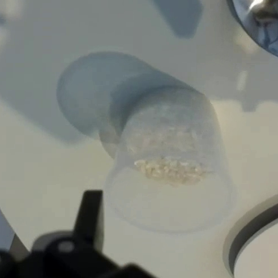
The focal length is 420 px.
line length the surface at (x=107, y=209) to the cup at (x=133, y=203) = 4 in.
the cup at (x=133, y=203) distance from viewpoint = 9 in.
the surface at (x=44, y=222) range from camera = 14 in.
farther target (the surface at (x=190, y=164), the surface at (x=240, y=216)) = The surface at (x=240, y=216).
viewer distance to the surface at (x=124, y=33) = 9 in.
the surface at (x=107, y=209) camera range = 13 in.
the surface at (x=256, y=59) z-depth = 9 in.
